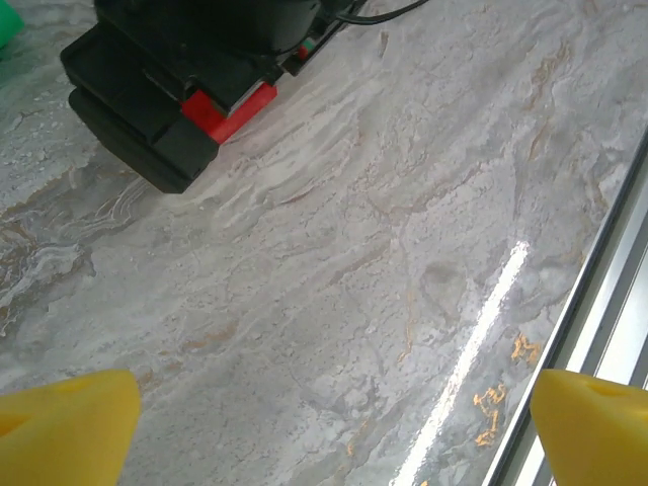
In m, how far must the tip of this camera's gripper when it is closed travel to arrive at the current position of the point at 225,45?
0.136

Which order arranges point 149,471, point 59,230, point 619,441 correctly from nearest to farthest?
1. point 619,441
2. point 149,471
3. point 59,230

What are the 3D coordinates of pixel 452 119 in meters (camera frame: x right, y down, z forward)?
(0.087, -0.087, 0.279)

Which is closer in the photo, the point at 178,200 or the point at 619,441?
the point at 619,441

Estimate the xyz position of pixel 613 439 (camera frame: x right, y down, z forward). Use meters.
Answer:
(0.049, 0.034, 0.068)

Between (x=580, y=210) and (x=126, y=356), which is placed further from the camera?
(x=580, y=210)

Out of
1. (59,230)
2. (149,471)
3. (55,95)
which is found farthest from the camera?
(55,95)

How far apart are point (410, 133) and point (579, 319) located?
6.42 inches

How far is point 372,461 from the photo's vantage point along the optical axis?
0.717ft

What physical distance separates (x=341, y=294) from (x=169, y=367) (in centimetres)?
10.7

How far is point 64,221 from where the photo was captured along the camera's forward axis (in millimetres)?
239

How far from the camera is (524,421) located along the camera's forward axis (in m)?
0.232

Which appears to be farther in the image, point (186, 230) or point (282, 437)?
point (186, 230)

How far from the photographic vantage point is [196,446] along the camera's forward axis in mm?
213

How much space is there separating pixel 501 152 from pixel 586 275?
9.9cm

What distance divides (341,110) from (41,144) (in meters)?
0.195

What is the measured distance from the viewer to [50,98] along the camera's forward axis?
25.8 cm

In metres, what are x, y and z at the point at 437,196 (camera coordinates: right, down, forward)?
(0.072, -0.031, 0.263)

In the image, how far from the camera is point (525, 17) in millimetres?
308

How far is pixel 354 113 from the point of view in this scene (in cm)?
27.4

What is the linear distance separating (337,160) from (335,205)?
0.103ft

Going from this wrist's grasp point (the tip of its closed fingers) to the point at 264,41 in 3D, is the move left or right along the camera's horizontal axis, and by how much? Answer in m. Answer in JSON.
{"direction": "left", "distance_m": 0.026}

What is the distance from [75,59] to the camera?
15.2 centimetres

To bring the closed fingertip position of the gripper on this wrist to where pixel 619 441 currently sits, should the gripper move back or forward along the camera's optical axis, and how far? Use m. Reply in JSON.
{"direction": "back", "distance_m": 0.027}

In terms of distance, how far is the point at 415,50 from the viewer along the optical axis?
292 mm

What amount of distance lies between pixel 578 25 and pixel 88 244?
390 millimetres

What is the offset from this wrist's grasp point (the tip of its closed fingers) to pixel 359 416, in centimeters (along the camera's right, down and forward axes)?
(1.6, 6.3, 13.1)
